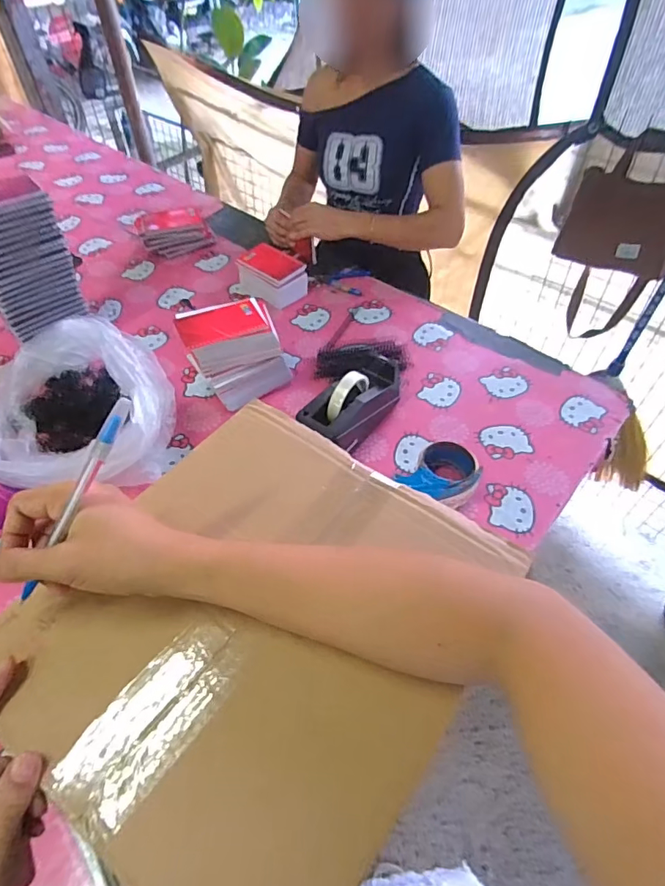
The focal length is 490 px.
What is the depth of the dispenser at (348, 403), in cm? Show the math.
Edges: (321, 435), (395, 361)
Physical span ≈ 16.8 cm
Span in the image = √((395 - 321)² + (435 - 361)²) = 105 px
Distance from the camera = focal length · physical span / span in the image = 490 · 16.8 / 105 = 78.4 cm
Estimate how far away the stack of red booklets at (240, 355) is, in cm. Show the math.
Edges: (193, 310), (237, 411)
Physical span ≈ 18.6 cm
Span in the image = √((237 - 193)² + (411 - 310)²) = 110 px
Distance from the camera = focal length · physical span / span in the image = 490 · 18.6 / 110 = 82.9 cm
